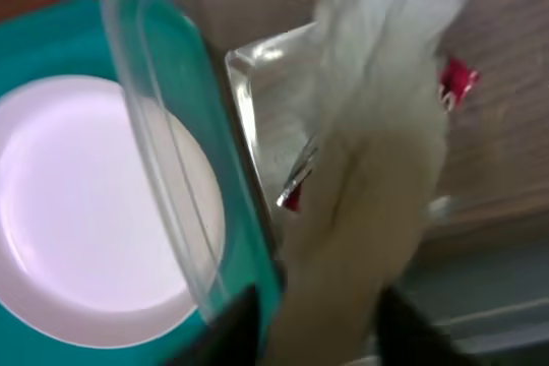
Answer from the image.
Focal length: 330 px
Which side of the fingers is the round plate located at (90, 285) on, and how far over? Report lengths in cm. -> Just about 16.9 centimeters left.
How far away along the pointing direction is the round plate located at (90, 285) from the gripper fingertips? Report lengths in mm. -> Approx. 116 millimeters.
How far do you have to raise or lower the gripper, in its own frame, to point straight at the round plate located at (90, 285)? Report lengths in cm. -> It's 10.0 centimeters down in the gripper's frame.
